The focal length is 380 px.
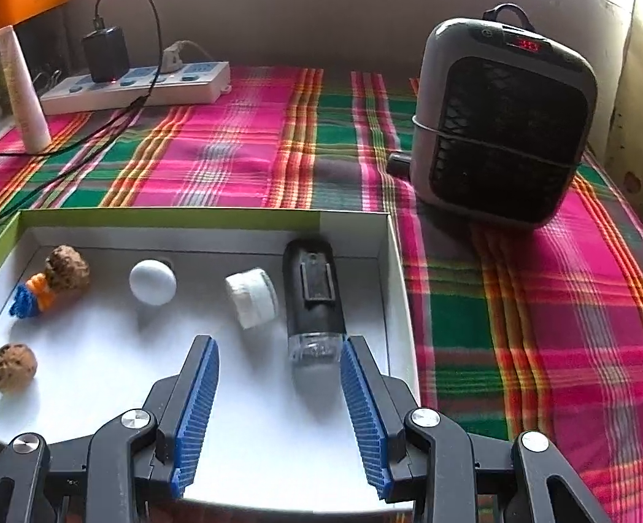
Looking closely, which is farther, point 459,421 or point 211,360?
point 459,421

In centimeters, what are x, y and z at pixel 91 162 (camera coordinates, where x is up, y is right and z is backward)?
(9.2, -20.9, -29.2)

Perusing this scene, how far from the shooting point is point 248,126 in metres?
0.334

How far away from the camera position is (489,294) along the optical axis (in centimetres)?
21.3

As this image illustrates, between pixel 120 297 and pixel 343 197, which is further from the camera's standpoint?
pixel 343 197

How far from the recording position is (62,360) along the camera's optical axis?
0.164 meters

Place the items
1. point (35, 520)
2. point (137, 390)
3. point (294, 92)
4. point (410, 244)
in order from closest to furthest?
point (35, 520)
point (137, 390)
point (410, 244)
point (294, 92)

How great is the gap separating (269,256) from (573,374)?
196 mm

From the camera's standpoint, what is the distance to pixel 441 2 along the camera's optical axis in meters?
0.421

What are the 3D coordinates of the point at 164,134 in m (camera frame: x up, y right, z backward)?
(0.121, -0.147, -0.321)

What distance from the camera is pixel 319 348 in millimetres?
166

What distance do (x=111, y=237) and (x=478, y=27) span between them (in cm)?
25.7

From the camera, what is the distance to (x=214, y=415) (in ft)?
0.512

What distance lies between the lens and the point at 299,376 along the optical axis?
0.172 m

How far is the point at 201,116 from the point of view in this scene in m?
0.346

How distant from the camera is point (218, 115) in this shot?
0.350m

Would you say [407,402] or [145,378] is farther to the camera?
[145,378]

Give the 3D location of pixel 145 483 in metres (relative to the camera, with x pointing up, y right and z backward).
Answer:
(-0.046, -0.034, -0.061)

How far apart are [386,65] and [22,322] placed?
52.2cm

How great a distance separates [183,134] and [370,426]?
0.316 metres

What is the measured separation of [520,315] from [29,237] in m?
0.324

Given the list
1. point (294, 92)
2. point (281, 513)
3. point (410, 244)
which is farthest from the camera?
point (294, 92)

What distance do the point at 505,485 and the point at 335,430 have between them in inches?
3.85
